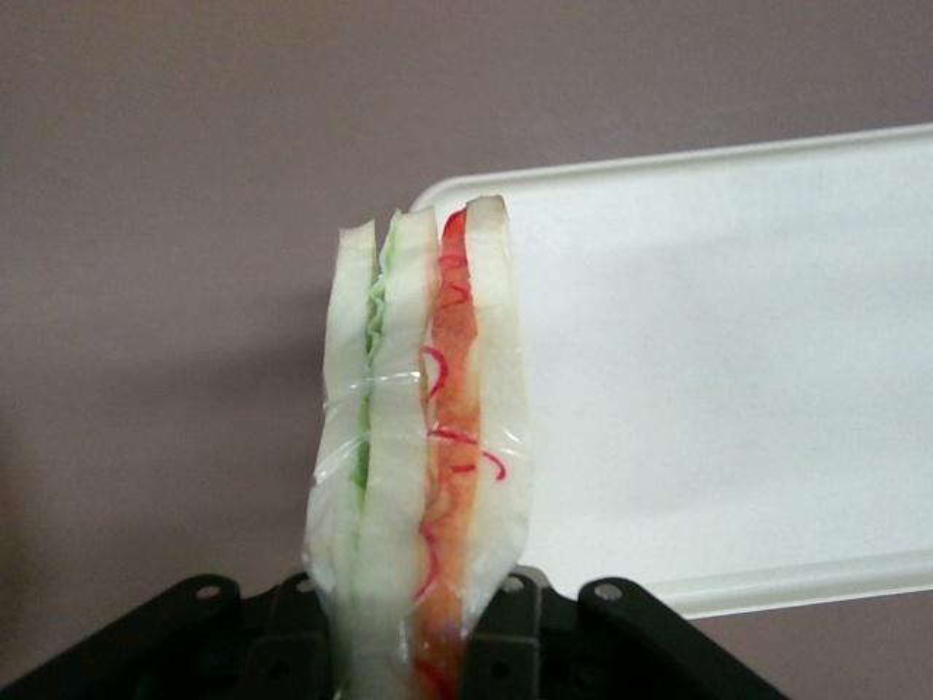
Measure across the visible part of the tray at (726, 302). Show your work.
Physical span: about 27.0 cm
Edges: (672, 155), (723, 613)
Apparent span = sqrt((723 - 672)^2 + (613 - 155)^2) = 461 px
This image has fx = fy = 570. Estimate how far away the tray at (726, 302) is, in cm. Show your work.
Distance = focal length * physical span / apparent span = 570 * 27.0 / 461 = 33.4 cm
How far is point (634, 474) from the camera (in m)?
0.327
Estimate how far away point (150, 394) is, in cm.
31.8
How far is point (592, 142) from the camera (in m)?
0.303
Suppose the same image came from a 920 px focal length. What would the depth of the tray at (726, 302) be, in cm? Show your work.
Distance = focal length * physical span / apparent span = 920 * 27.0 / 461 = 53.9 cm
